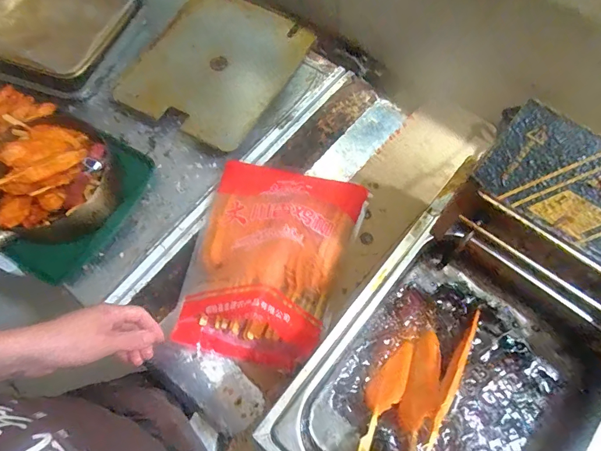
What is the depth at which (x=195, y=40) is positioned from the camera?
0.824 m

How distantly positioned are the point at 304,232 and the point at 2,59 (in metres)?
0.729

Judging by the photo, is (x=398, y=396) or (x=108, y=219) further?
(x=108, y=219)

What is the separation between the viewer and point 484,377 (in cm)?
48.4

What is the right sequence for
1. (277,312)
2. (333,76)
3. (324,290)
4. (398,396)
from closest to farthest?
(398,396) → (277,312) → (324,290) → (333,76)

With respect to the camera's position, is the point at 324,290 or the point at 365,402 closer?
the point at 365,402

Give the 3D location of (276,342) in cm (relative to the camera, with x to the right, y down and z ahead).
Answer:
(-3.6, 17.3, 57.6)

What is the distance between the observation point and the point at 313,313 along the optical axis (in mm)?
568

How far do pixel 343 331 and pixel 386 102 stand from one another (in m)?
0.522

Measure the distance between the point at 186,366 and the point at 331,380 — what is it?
243 mm

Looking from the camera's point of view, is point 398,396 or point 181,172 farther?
point 181,172

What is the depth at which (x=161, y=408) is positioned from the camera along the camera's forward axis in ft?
1.495

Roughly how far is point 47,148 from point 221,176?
0.937 feet

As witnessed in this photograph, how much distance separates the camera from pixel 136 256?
0.672 metres

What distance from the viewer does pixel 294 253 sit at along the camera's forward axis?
0.576 meters

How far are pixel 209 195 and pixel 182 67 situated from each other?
11.90 inches

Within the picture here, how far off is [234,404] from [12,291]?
1.484 ft

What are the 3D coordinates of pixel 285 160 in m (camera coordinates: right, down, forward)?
(-0.028, -0.121, 0.729)

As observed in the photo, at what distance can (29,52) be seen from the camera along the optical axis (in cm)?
80.7

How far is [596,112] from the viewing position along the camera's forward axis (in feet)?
1.939

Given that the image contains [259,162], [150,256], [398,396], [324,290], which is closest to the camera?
[398,396]

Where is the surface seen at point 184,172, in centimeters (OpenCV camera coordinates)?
(-21.9, -9.9, 73.5)

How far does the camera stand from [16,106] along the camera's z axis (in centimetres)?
74.3
